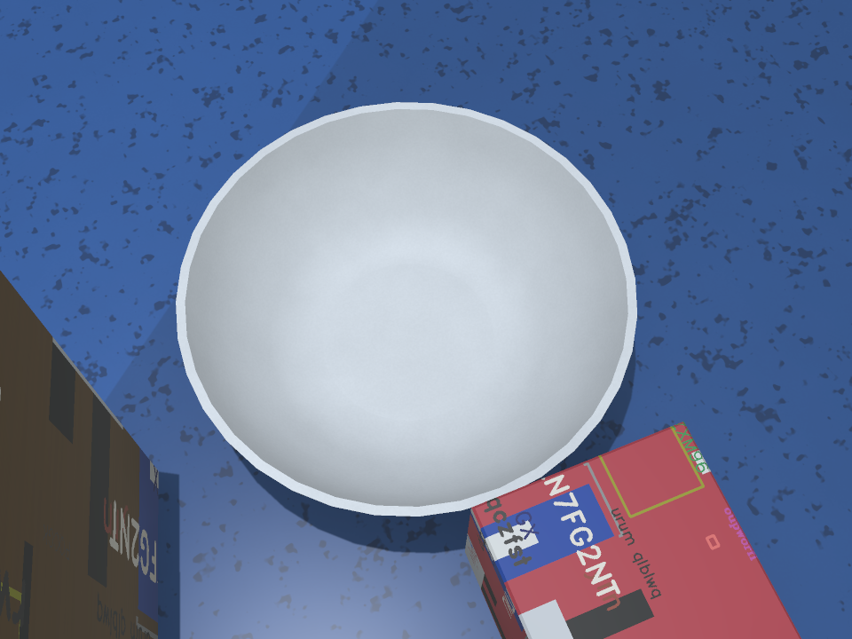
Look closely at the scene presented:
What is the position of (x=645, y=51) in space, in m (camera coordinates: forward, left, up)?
(0.443, -0.092, 0.112)

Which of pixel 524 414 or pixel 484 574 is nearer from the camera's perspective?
pixel 484 574

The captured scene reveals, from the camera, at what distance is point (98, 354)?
0.385 m

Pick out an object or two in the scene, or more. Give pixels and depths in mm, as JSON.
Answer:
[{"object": "bowl", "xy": [406, 309], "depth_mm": 388}]

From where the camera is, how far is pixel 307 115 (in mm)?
429

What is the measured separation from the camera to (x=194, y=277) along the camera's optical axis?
1.156 feet

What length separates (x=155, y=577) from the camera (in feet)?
1.137

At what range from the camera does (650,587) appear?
11.49 inches

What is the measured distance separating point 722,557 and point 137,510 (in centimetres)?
17.7

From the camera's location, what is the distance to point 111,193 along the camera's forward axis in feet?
1.357

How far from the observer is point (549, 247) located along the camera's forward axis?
380 mm

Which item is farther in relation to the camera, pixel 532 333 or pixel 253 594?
pixel 532 333

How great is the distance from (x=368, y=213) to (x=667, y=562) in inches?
6.78

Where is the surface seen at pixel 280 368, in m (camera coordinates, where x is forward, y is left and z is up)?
(0.372, 0.051, -0.017)

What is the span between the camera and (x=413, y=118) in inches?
14.95

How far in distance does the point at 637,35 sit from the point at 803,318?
141 millimetres

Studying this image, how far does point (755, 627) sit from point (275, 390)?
6.78 inches
